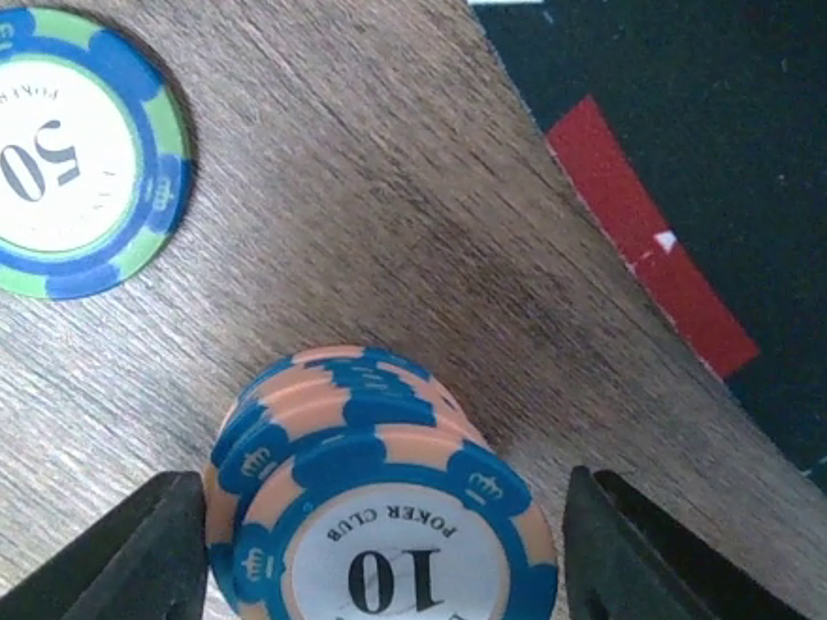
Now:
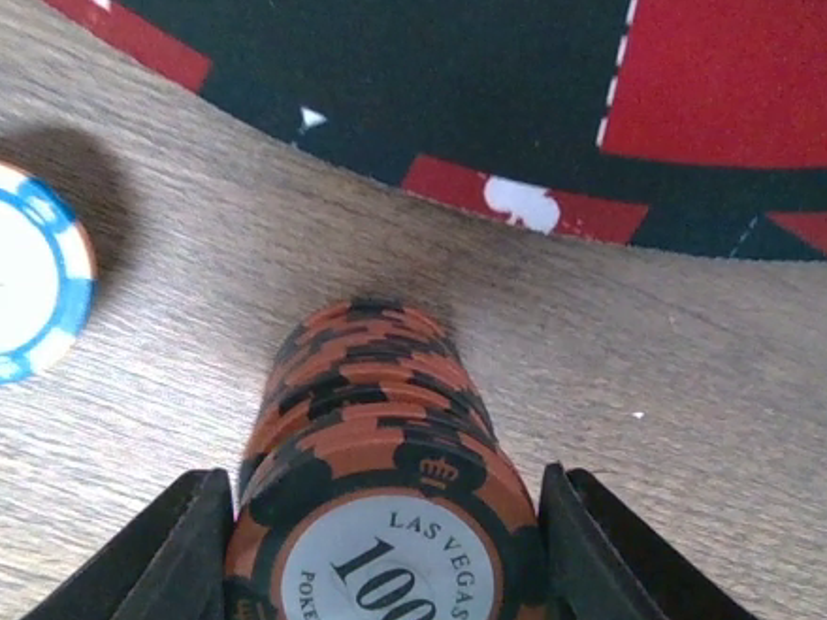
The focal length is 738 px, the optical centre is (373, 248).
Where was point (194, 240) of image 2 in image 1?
hidden
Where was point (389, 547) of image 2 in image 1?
moved
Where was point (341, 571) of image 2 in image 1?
moved
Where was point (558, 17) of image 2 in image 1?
out of view
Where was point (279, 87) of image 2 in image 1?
[822, 407]
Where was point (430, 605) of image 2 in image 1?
moved
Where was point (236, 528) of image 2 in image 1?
on the gripper
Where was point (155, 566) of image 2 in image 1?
on the gripper
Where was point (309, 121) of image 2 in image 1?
out of view
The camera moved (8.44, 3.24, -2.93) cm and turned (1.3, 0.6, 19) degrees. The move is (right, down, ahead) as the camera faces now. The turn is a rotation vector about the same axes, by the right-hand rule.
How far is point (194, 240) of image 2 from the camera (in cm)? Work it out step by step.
In image 1: hidden, so can't triangulate
Depth by eye ≈ 14.2 cm
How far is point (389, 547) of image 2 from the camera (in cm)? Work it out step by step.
In image 1: it moved, so can't triangulate
Depth by eye ≈ 8.7 cm
